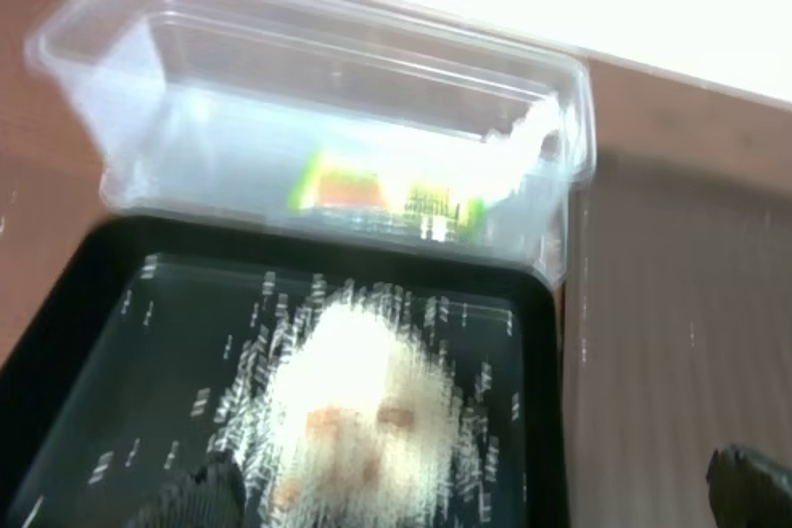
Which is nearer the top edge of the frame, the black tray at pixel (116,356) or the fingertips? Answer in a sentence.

The black tray at pixel (116,356) is nearer the top of the frame than the fingertips.

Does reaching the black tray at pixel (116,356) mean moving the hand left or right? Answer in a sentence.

To reach the black tray, the hand has to go left.

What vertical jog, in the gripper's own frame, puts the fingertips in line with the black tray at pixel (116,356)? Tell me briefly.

It's 89 millimeters down in the gripper's frame.

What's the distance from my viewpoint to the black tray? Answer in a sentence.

The distance between the lens and the black tray is 291 millimeters.

